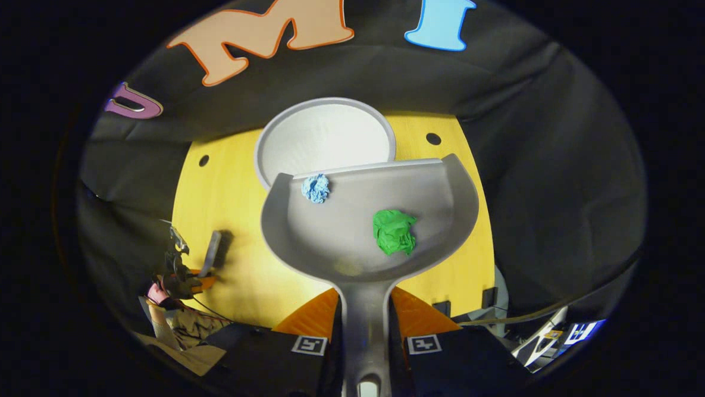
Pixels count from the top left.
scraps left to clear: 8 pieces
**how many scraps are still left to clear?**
8 pieces

**Say whether the blue paper ball near <316, 187> is located less than 46cm from the camera that shot this. Return a boolean.**
True

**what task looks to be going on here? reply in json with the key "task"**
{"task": "carrying crumpled scraps in a dustpan, likely to dump them in the bin"}

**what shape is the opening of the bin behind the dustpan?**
round, like an oval

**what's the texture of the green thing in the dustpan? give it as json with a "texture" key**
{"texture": "crumpled"}

**If I drew a straight line from the white garbage bin near <324, 137> to the dustpan near <364, 227>, how long would it be?**
Approx. 24.5cm.

